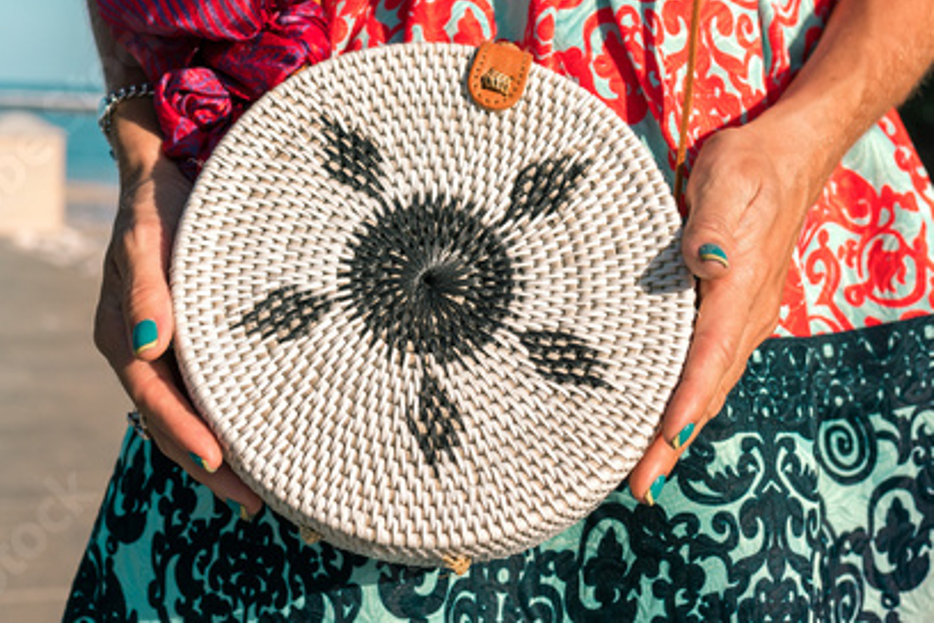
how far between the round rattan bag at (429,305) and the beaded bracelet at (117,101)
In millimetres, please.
183

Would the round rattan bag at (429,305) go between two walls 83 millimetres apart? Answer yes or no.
No

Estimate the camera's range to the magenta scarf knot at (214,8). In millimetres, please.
751

